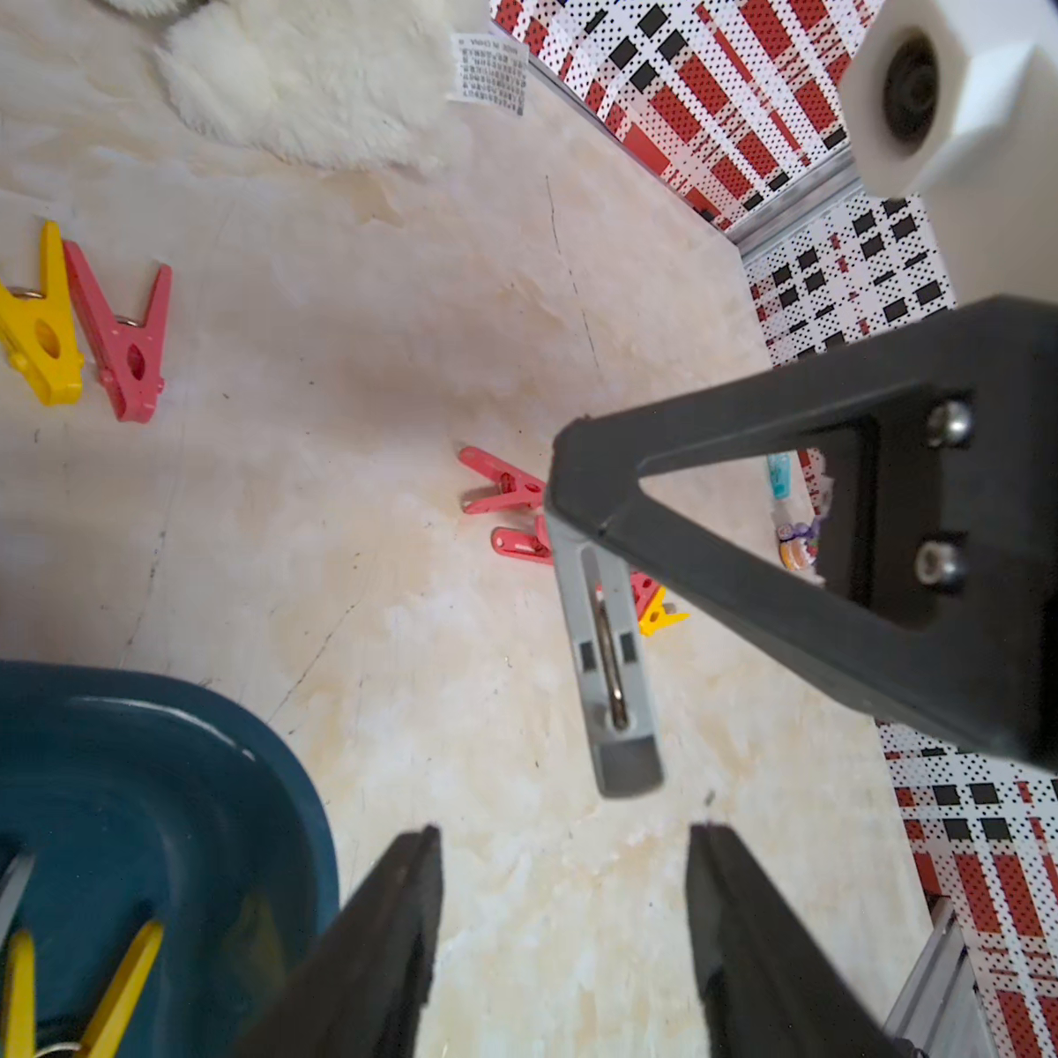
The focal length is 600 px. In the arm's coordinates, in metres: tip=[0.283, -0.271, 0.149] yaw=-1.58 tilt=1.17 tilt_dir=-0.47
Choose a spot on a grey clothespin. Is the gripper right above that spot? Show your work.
Grey clothespin: at (608, 659)
Going straight down, the gripper lands at: (345, 862)
Error right in the image ≈ -0.001 m
Error up in the image ≈ 0.028 m
Image right, in the arm's axes = (cos(yaw), sin(yaw)) = (cos(-1.58), sin(-1.58)) = (-0.009, -1.000)
Image up, in the arm's axes = (-sin(yaw), cos(yaw)) = (1.000, -0.009)
Move = error right × image right + error up × image up = -0.001 × (-0.009, -1.000) + 0.028 × (1.000, -0.009) = (0.028, 0.001) m
New position = tip + move = (0.283, -0.271) + (0.028, 0.001) = (0.311, -0.270) m
Length of the move = √(0.028² + 0.001²) = 0.028 m
Lined up (within 0.02 m)? 0.028 ≥ 0.02, so no
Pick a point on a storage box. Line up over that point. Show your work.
Storage box: at (73, 778)
Going straight down, the gripper lands at: (345, 862)
Error right in the image ≈ -0.048 m
Error up in the image ≈ 0.018 m
Image right, in the arm's axes = (cos(yaw), sin(yaw)) = (cos(-1.58), sin(-1.58)) = (-0.009, -1.000)
Image up, in the arm's axes = (-sin(yaw), cos(yaw)) = (1.000, -0.009)
Move = error right × image right + error up × image up = -0.048 × (-0.009, -1.000) + 0.018 × (1.000, -0.009) = (0.018, 0.048) m
New position = tip + move = (0.283, -0.271) + (0.018, 0.048) = (0.301, -0.223) m
Length of the move = √(0.018² + 0.048²) = 0.051 m
Lined up already (within 0.02 m)? 0.051 ≥ 0.02, so no
